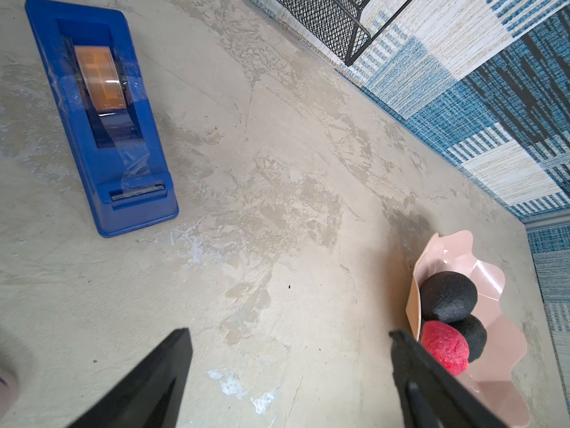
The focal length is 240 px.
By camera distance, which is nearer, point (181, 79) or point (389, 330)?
point (181, 79)

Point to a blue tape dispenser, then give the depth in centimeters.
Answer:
(109, 122), 17.9 centimeters

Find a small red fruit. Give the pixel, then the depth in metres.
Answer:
[445, 352], 0.274 metres

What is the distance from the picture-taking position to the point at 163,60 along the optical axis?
26.8 cm

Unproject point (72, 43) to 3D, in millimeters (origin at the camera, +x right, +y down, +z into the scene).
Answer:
(-146, -110, 165)

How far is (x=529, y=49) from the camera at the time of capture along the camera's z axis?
1.220 ft

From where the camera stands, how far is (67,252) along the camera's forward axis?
188mm

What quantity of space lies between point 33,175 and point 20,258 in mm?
60

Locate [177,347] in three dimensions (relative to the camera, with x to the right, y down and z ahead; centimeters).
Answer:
(-3.7, 4.3, 8.6)

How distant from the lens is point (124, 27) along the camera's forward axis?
0.610ft

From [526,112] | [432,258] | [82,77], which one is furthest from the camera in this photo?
[526,112]

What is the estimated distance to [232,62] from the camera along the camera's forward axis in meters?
0.315

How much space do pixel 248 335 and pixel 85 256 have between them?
150 millimetres

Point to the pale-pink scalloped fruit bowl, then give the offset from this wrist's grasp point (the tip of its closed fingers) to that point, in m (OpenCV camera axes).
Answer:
(486, 274), offset (0.329, 0.043, 0.291)

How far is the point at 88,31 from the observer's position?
177 mm

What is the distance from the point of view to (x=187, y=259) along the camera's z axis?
0.746 feet

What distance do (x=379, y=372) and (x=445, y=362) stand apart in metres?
0.075

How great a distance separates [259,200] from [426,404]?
0.228 meters

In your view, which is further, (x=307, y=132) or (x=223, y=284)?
(x=307, y=132)

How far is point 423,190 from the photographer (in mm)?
463
